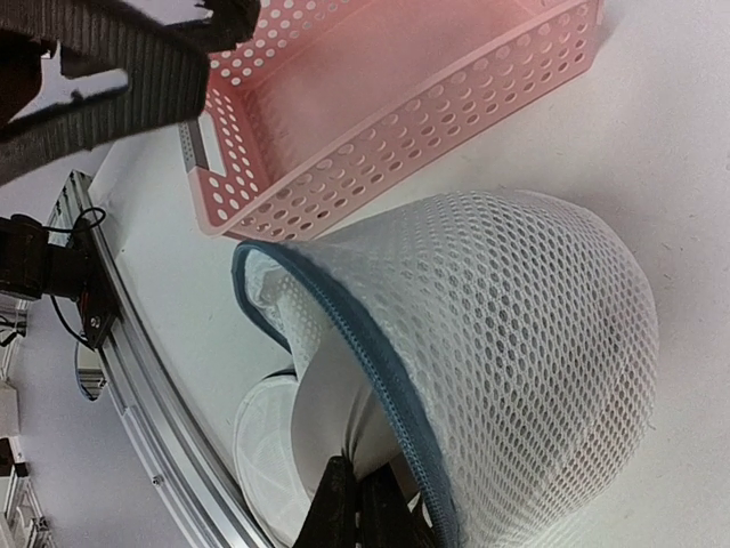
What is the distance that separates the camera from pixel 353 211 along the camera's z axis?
0.924 feet

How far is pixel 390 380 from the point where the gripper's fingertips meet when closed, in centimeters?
3.8

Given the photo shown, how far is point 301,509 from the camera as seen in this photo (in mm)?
222

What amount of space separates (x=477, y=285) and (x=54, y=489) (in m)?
0.714

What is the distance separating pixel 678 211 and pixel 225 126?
1.149 ft

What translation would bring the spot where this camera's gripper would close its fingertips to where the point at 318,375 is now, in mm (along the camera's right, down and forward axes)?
(-12, -22, 19)

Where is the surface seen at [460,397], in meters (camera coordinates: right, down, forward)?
(0.022, 0.026, 0.080)

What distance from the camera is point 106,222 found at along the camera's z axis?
45.6 cm

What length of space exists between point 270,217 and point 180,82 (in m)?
0.180

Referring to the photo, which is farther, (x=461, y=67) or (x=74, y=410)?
(x=74, y=410)

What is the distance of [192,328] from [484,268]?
310 millimetres

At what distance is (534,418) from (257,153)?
1.030ft

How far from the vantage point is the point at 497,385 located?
0.283 ft

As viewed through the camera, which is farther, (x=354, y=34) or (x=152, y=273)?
(x=152, y=273)

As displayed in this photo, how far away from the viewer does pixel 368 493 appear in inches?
2.98

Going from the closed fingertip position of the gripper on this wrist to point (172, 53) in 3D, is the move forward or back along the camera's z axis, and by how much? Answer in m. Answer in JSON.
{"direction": "back", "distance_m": 0.037}

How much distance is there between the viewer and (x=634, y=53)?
20.5cm

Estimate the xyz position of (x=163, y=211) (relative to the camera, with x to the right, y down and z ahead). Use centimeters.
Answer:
(-21.4, -7.0, 39.3)

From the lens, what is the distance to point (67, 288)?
0.388 metres

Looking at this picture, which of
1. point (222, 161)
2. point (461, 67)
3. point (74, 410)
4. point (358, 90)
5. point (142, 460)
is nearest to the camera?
point (461, 67)

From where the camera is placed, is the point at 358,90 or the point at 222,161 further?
the point at 358,90

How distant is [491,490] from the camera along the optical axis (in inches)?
3.28

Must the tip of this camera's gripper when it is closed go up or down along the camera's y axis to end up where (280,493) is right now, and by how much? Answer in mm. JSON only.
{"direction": "down", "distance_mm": 96}

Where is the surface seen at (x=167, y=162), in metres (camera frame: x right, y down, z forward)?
(-0.223, -0.132, 0.411)

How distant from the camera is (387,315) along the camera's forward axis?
0.081 m

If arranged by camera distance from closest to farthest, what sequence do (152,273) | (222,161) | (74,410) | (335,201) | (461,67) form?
(461,67)
(335,201)
(222,161)
(152,273)
(74,410)

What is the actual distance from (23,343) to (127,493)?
43.4cm
